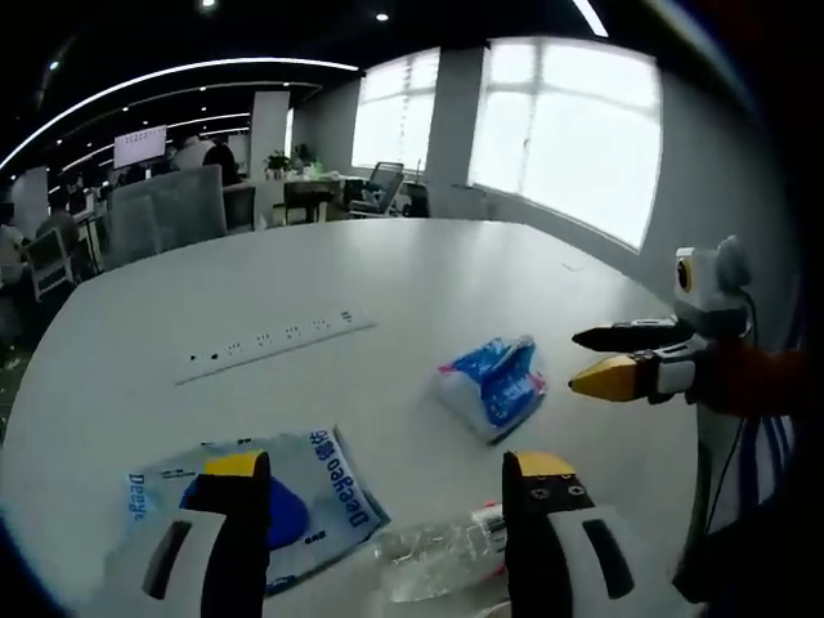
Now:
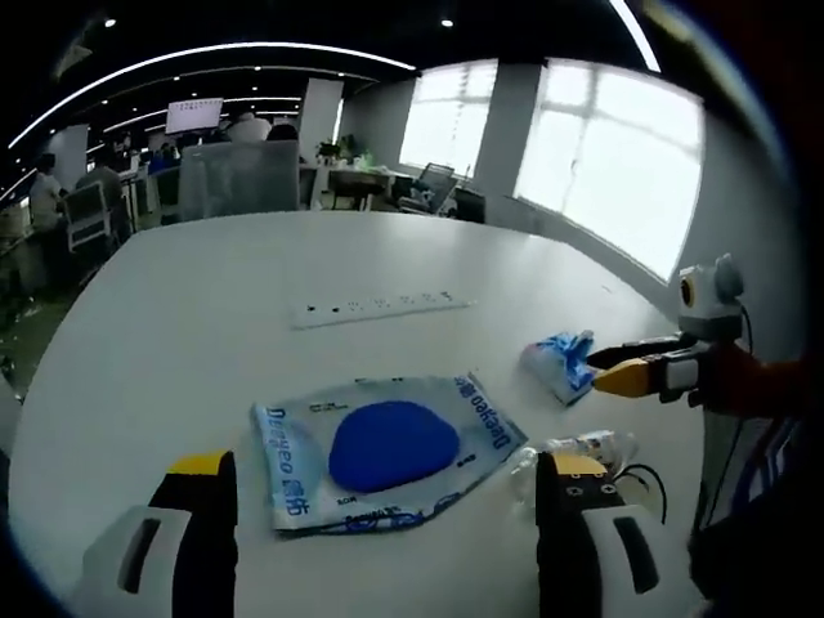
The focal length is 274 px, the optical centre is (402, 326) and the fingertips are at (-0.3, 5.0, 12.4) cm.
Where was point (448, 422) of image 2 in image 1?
[295, 493]
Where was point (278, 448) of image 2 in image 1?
[135, 512]
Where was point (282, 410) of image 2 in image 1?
[142, 476]
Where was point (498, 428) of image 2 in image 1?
[354, 502]
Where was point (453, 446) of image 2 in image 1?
[301, 520]
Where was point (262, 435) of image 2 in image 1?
[131, 498]
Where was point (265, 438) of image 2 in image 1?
[128, 503]
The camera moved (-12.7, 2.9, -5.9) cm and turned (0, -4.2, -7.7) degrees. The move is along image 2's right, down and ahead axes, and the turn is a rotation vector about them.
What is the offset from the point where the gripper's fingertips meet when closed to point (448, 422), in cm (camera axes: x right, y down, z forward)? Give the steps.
In image 1: (295, 493)
Lens distortion: too large to triangulate
Depth: about 23.4 cm
Right of the camera: about 4.1 cm
Down from the camera: about 8.7 cm
From the fingertips = (right, down, depth) - fingertips = (4.1, 8.7, 23.4) - (-0.3, 5.0, 12.4) = (4.4, 3.7, 11.0) cm
Is that point where the fingertips would close? no
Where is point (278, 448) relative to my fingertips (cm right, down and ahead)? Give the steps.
In image 1: (135, 512)
Lens distortion: too large to triangulate
Depth: about 18.5 cm
Right of the camera: about -9.8 cm
Down from the camera: about 9.7 cm
From the fingertips = (right, down, depth) - fingertips = (-9.8, 9.7, 18.5) - (-0.3, 5.0, 12.4) = (-9.5, 4.7, 6.1) cm
Is that point where the fingertips would close? no
